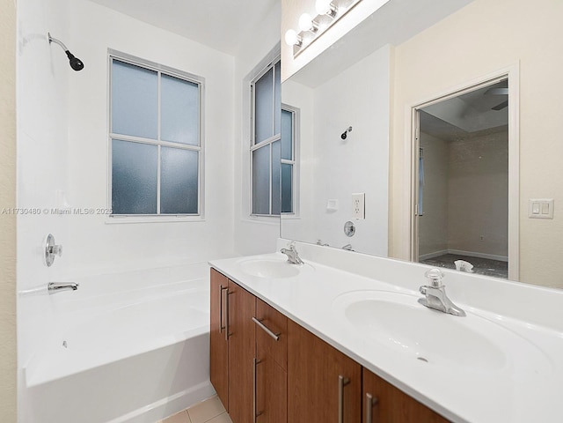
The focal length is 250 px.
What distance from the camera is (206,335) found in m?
1.50

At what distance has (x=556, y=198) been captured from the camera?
0.69 metres

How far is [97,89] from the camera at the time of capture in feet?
7.02

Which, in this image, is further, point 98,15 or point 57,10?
point 98,15

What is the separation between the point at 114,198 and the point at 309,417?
7.90 feet

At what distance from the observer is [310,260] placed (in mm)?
1505

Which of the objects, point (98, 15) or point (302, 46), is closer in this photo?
point (302, 46)

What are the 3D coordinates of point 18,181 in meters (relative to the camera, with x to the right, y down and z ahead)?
(-1.09, -0.12, 1.02)

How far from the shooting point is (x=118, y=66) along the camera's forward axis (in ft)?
7.67

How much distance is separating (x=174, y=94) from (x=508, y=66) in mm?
2750

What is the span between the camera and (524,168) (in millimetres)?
749

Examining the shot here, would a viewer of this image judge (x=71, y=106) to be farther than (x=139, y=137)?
No

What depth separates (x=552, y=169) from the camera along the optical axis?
27.5 inches

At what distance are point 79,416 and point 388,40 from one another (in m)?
2.23

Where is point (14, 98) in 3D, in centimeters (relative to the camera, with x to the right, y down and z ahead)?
(-109, -46, 101)

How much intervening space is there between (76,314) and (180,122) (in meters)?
1.96

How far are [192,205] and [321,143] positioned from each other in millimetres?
1786

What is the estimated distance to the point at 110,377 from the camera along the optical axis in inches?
48.6

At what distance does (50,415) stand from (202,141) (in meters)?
2.33

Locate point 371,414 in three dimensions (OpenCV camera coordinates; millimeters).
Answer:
(188, 422, 513)

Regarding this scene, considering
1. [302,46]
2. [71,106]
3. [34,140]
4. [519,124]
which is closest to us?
[519,124]

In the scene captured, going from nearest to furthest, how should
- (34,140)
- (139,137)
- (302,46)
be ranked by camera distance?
(34,140) < (302,46) < (139,137)

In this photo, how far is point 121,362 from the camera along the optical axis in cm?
126
